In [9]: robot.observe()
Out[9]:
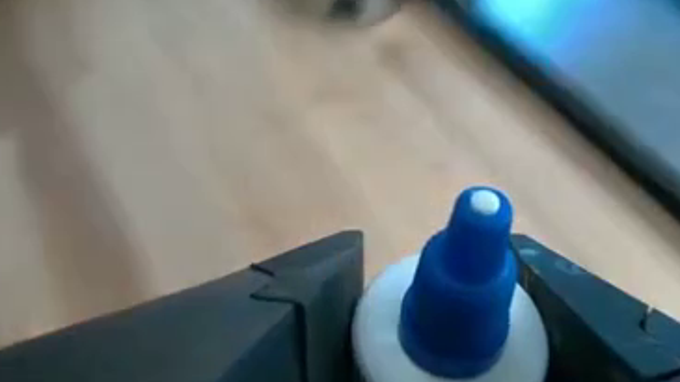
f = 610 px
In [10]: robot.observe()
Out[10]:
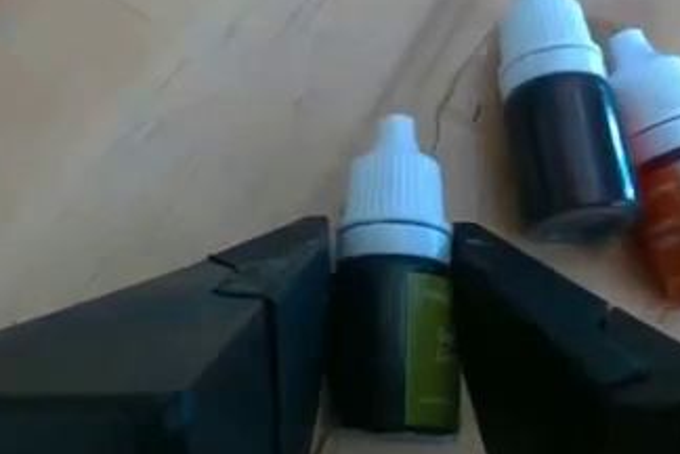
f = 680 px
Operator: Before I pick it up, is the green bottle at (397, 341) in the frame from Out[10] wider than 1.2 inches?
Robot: no
